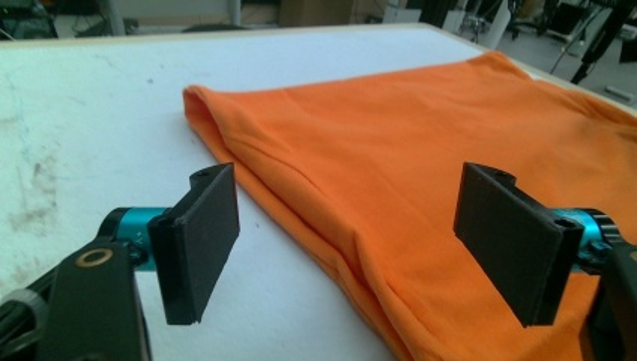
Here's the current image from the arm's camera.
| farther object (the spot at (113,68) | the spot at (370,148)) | spot at (113,68) |
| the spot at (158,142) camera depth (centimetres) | 22.2 |
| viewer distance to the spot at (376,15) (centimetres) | 280.5 |
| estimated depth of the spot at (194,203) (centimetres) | 7.8 |
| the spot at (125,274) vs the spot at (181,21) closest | spot at (125,274) |
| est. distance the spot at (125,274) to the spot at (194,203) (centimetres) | 2.3 |
